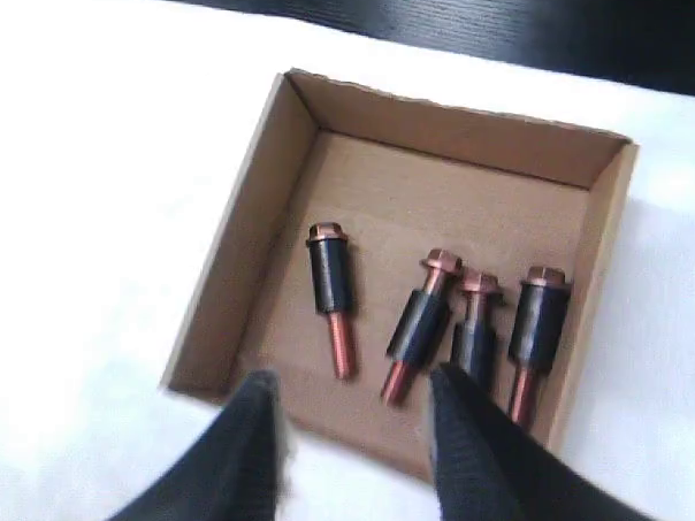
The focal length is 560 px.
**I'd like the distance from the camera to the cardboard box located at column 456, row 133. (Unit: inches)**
Approximately 10.1 in.

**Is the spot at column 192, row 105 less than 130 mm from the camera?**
No.

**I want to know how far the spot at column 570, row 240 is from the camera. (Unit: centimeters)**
Roughly 26.7 cm.

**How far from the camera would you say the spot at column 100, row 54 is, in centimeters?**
33.4 cm or so.

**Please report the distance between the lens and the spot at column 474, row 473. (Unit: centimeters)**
Around 8.5 cm.

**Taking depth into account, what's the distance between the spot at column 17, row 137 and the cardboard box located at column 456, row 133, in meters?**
0.253 m

